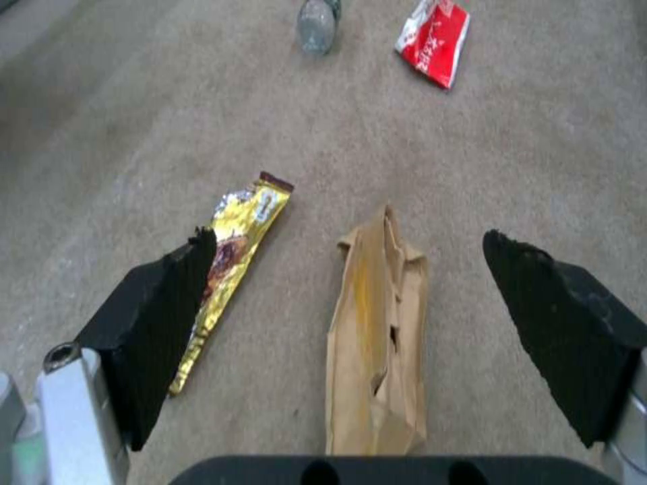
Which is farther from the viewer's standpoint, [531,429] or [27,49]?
[27,49]

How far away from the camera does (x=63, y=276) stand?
0.37m

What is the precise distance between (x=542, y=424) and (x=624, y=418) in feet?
0.82

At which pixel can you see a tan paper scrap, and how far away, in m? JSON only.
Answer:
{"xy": [377, 350], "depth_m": 0.259}

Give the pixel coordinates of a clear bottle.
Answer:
(317, 23)

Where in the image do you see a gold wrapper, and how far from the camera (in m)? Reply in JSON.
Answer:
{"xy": [236, 248], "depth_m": 0.359}

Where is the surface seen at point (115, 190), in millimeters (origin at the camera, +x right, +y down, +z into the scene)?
(-273, -52, 425)

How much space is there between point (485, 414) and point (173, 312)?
281 mm

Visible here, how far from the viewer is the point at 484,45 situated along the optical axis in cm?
52.0

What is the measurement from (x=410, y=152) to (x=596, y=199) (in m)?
0.21

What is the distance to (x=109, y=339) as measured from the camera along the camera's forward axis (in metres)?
0.07

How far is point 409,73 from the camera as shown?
50.0 centimetres

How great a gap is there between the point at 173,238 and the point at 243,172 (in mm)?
106

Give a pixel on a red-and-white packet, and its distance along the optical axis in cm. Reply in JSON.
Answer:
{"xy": [433, 40], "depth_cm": 50.5}

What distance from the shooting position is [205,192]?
0.41m

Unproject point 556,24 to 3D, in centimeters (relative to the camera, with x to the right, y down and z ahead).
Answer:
(38.0, -27.1, 53.5)

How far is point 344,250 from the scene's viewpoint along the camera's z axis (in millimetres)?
316

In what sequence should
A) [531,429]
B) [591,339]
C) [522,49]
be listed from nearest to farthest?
[591,339], [531,429], [522,49]

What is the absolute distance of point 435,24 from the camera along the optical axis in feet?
1.70

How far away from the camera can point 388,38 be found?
54.5 centimetres

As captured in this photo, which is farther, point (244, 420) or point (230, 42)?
point (230, 42)
